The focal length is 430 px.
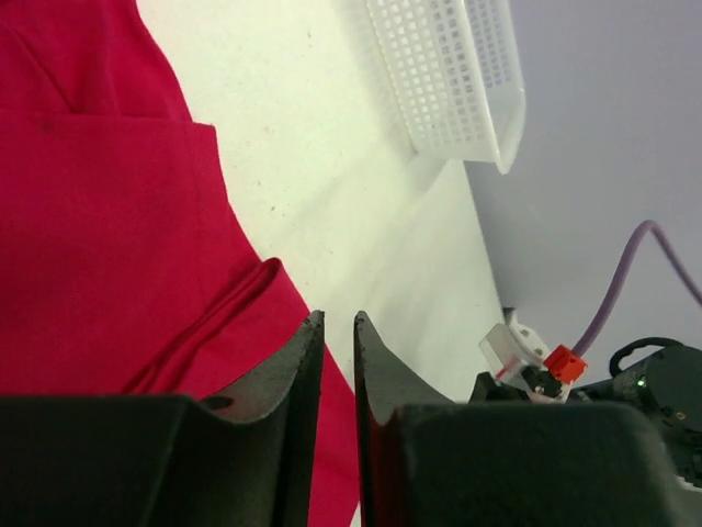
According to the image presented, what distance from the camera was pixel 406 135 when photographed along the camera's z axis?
503 millimetres

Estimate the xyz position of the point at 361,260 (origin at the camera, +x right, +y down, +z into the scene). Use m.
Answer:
(0.003, -0.006, 0.392)

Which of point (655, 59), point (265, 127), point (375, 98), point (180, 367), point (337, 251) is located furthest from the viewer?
point (655, 59)

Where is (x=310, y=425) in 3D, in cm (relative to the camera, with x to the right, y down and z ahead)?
(-1.2, 4.0, 10.7)

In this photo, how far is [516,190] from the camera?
734mm

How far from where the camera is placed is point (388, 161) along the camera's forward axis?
45.7 centimetres

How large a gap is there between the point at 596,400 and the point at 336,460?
213 millimetres

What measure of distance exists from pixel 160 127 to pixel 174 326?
100 millimetres

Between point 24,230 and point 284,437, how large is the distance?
0.153 meters

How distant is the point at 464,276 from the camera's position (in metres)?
0.641

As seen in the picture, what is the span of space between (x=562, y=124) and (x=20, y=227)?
0.694m

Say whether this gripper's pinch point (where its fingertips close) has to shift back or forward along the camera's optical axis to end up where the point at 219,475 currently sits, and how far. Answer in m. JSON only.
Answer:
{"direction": "back", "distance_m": 0.099}

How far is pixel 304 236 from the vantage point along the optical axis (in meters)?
0.325

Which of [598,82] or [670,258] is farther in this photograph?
[670,258]

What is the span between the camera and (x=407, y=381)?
3.45 inches

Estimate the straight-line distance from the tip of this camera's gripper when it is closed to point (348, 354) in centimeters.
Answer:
21.9

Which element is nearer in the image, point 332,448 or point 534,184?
point 332,448

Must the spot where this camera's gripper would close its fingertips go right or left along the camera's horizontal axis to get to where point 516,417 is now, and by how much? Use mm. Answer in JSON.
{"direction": "right", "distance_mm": 20}

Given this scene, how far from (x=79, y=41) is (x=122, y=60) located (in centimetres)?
2.0

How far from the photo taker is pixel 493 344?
311 mm

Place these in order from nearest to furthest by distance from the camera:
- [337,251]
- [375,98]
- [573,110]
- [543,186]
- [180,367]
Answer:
[180,367]
[337,251]
[375,98]
[573,110]
[543,186]

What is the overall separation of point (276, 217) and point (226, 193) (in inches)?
2.28

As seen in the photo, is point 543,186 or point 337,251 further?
point 543,186

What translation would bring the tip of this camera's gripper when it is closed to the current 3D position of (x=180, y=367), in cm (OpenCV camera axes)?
(-8.1, 2.6, 6.6)

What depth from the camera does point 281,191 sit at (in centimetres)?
30.6

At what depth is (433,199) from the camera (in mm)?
560

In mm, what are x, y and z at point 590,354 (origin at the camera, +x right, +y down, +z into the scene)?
(465, 174, 849)
